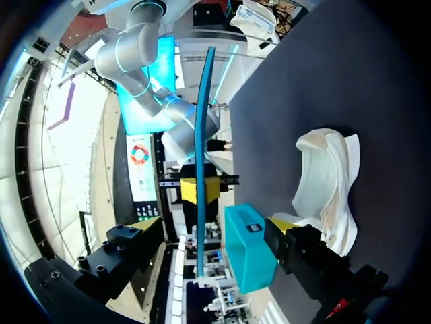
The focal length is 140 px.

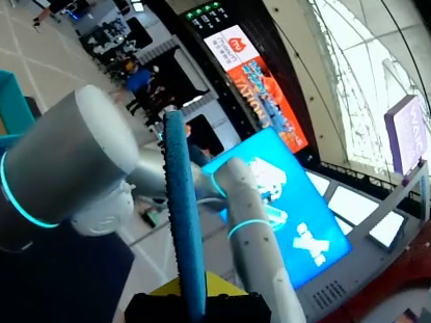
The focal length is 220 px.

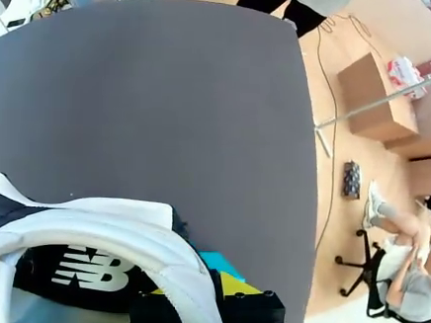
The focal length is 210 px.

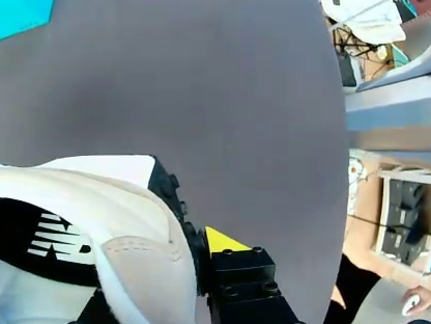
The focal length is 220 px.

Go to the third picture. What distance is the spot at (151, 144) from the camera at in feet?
approximately 1.2 feet
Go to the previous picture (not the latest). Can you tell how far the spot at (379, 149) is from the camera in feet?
approximately 5.1 feet
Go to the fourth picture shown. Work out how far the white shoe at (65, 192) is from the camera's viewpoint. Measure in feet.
approximately 0.2 feet
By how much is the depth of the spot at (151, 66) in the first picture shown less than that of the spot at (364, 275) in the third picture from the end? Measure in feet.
2.8 feet
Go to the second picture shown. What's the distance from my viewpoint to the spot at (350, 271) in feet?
approximately 6.8 feet
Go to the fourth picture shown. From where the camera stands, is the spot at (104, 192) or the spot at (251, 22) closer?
the spot at (104, 192)
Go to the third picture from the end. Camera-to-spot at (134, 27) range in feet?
approximately 20.7 feet
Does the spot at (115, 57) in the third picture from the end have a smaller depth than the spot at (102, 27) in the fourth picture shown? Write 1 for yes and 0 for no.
0
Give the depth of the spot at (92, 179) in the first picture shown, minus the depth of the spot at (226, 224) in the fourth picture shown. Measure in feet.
11.6 feet
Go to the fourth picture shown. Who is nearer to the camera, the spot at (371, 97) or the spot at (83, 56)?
the spot at (83, 56)
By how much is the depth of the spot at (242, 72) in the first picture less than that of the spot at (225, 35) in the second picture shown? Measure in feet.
15.0 feet
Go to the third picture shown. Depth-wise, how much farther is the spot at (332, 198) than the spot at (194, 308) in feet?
approximately 4.1 feet
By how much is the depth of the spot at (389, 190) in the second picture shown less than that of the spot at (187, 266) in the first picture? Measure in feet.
6.2 feet
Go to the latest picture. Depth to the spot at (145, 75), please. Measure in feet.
approximately 1.1 feet
